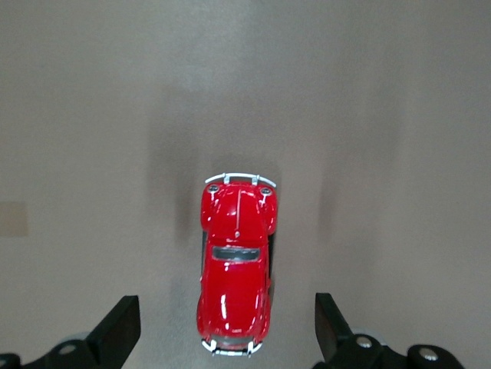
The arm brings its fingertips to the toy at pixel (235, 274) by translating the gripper 0.4 centimetres right, 1.9 centimetres up and 1.0 centimetres back.
